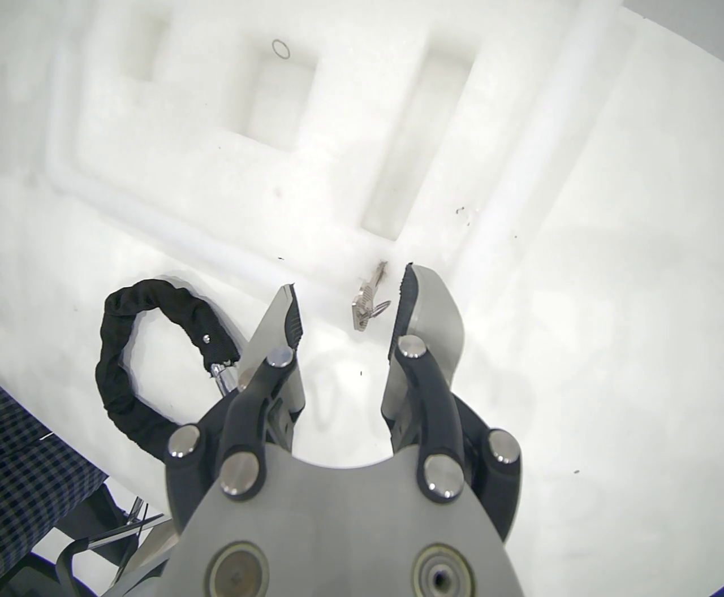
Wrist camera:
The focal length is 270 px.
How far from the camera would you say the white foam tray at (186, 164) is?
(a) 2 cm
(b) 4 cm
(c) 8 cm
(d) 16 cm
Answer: (d)
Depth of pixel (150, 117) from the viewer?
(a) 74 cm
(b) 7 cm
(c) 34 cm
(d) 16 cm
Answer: (d)
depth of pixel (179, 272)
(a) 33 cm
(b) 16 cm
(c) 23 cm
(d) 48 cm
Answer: (c)
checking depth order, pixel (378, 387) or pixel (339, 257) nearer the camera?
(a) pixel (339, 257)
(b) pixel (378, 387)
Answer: (a)
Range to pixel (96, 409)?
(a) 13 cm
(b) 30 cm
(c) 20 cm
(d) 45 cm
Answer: (b)
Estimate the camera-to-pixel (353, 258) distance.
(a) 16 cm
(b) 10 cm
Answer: (a)
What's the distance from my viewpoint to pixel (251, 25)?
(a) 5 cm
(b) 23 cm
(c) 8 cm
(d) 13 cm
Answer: (d)
